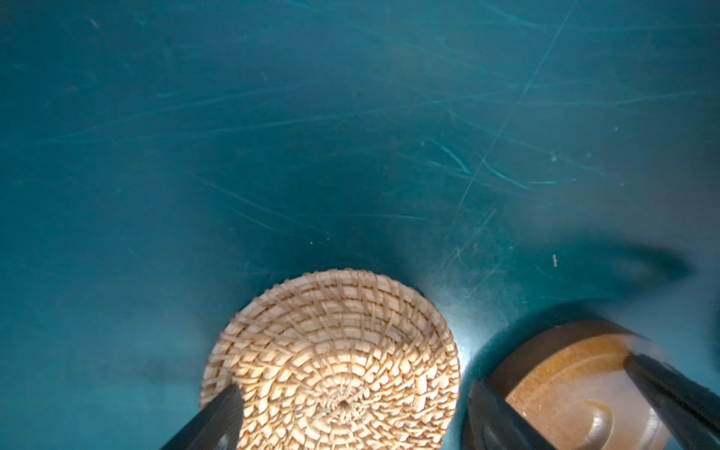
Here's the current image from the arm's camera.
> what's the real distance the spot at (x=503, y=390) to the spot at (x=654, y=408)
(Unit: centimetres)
About 6.2 centimetres
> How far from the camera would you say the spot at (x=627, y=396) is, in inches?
About 4.6 inches
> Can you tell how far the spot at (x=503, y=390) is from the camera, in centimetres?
About 10.9 centimetres
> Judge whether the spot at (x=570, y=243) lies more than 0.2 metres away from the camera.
Nope
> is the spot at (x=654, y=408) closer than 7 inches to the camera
Yep
